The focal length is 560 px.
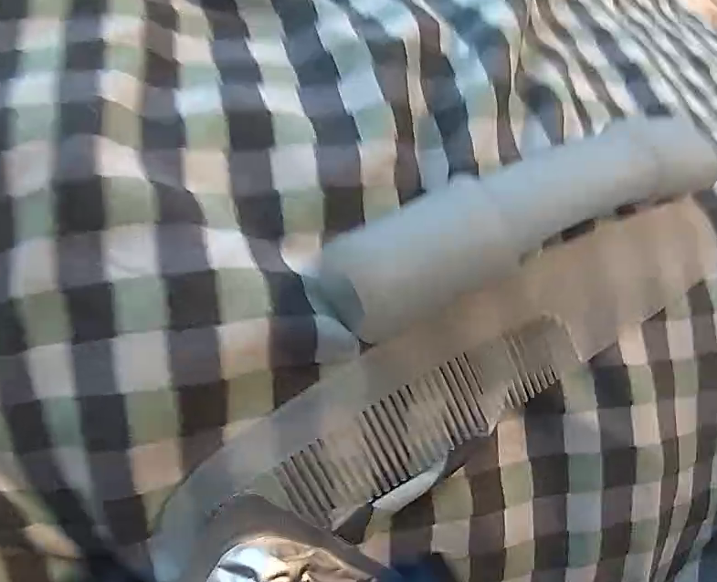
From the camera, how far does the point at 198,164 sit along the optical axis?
92 millimetres

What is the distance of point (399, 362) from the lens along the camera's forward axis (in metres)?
0.094

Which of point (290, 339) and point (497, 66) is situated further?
point (497, 66)

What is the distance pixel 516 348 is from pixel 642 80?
0.093m

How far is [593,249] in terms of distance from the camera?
0.111 metres

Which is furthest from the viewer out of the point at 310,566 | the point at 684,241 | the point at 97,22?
the point at 684,241

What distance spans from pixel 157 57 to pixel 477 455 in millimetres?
96

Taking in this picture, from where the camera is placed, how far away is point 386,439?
0.295 ft

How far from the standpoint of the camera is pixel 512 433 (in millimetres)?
100

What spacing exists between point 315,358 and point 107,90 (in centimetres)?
6.1

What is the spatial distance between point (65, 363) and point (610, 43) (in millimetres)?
162

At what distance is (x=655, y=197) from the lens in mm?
118

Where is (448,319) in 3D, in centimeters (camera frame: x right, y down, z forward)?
(1.6, 0.5, 9.8)

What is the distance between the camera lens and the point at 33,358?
7.5 centimetres

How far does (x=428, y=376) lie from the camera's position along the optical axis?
0.312 ft

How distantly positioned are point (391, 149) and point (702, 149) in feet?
0.282

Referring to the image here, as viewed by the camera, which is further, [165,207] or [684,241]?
[684,241]

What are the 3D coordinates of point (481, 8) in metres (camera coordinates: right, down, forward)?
(0.032, -0.070, 0.124)

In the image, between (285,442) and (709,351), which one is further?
(709,351)

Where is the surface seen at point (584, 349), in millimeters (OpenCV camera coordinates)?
(45, 10, 106)

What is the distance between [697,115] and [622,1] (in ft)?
0.197

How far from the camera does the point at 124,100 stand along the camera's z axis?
0.301 feet

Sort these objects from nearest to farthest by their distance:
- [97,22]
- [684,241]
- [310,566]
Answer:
[310,566] → [97,22] → [684,241]
